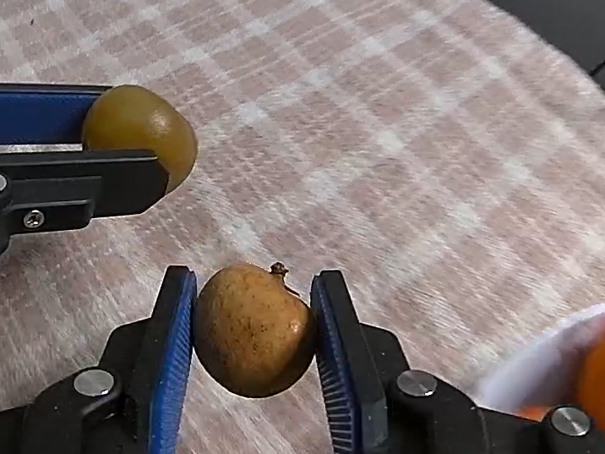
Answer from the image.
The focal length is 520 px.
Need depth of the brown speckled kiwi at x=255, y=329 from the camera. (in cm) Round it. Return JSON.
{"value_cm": 10}
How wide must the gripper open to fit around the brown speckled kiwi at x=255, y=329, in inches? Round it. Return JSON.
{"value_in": 1}
